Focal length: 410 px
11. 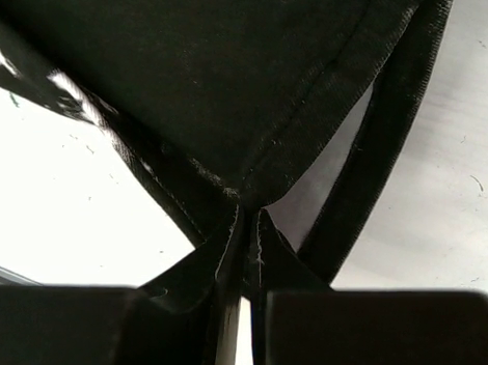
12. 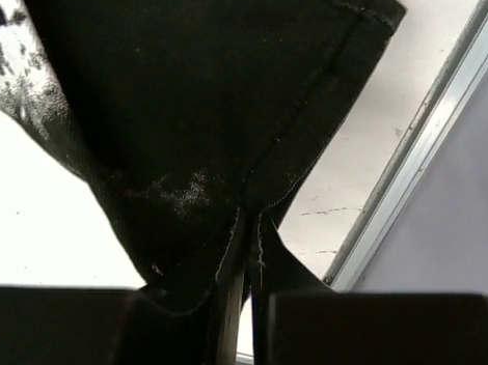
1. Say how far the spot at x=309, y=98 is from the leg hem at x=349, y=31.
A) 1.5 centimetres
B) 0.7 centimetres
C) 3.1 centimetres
C
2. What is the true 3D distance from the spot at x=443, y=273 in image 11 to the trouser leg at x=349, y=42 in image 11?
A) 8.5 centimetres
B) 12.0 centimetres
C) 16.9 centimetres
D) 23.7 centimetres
B
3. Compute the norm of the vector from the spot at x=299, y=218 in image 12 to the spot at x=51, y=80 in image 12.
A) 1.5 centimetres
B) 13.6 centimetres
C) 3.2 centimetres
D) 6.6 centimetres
B
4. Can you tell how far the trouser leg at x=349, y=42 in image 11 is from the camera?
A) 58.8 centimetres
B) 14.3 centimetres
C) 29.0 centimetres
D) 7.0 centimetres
B
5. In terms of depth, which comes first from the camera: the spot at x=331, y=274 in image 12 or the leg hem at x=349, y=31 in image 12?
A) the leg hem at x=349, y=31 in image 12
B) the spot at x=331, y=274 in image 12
A
